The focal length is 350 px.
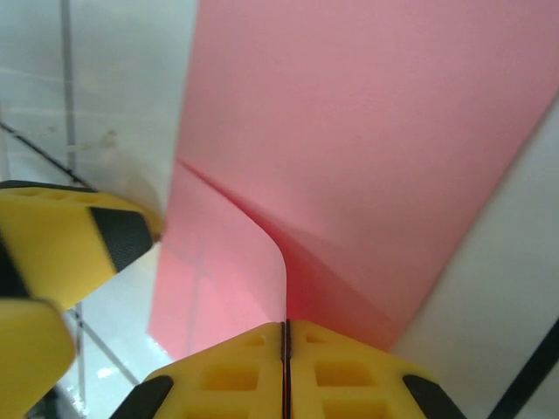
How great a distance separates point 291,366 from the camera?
66 mm

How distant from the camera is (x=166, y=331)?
6.22 inches

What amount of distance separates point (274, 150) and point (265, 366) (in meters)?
0.06

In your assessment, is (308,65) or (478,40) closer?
(478,40)

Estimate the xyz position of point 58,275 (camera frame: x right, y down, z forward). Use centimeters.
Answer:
(-8.4, 2.4, 13.0)

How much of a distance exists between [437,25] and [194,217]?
0.10m

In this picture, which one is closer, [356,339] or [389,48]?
[389,48]

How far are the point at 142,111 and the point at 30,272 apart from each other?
0.07 m

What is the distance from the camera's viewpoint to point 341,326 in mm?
98

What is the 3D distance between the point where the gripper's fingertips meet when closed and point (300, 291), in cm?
1.6

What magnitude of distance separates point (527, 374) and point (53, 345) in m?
0.10

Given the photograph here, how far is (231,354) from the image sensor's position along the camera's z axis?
0.235 feet

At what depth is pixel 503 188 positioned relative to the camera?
6.7 cm

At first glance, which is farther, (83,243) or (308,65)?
(83,243)

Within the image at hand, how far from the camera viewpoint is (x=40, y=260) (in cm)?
12.7

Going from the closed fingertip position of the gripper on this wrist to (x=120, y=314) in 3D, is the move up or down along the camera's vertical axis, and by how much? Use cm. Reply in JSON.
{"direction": "down", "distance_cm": 2.0}

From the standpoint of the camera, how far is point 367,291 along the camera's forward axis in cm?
9.1

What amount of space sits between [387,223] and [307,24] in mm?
53

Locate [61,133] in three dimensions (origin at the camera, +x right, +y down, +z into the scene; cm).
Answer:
(-11.2, -4.1, 17.6)

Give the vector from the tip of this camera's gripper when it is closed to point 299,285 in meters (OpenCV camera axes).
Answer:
(0.004, -0.013, 0.011)

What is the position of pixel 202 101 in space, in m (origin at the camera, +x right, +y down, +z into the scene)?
(-0.025, -0.036, 0.111)

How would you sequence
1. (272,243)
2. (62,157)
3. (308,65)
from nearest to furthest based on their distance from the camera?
(308,65) < (272,243) < (62,157)

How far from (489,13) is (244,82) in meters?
0.06

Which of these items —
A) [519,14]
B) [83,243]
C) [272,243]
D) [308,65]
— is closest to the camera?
[519,14]

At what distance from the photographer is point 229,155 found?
10.9cm

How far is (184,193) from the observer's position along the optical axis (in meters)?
0.13

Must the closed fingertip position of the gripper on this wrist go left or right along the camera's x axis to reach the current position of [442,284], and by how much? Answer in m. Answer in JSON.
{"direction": "right", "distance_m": 0.035}
